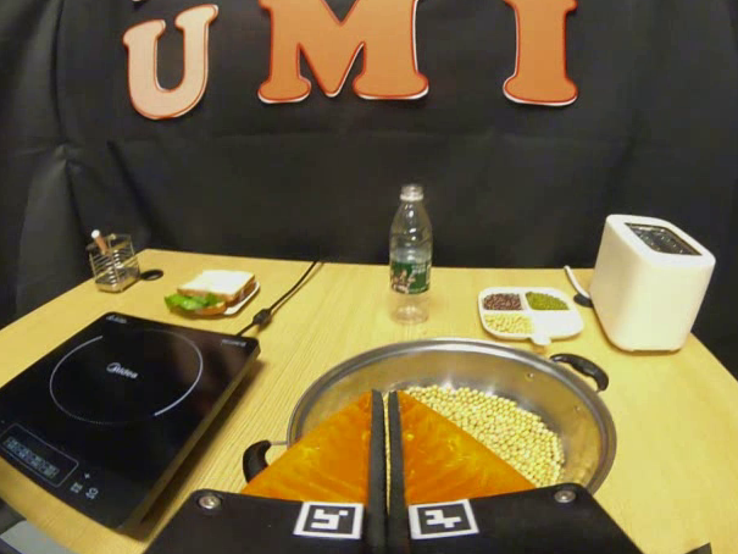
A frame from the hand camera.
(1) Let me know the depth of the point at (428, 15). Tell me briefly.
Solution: Around 23.1 inches.
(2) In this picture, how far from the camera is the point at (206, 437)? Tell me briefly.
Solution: I'd say 13.7 inches.
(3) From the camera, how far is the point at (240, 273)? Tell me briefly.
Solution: Somewhere near 25.0 inches.
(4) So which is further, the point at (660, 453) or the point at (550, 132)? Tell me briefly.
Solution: It's the point at (550, 132).
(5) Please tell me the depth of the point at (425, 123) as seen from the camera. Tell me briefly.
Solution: 28.1 inches, roughly.
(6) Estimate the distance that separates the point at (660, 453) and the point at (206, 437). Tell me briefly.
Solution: I'd say 17.9 inches.
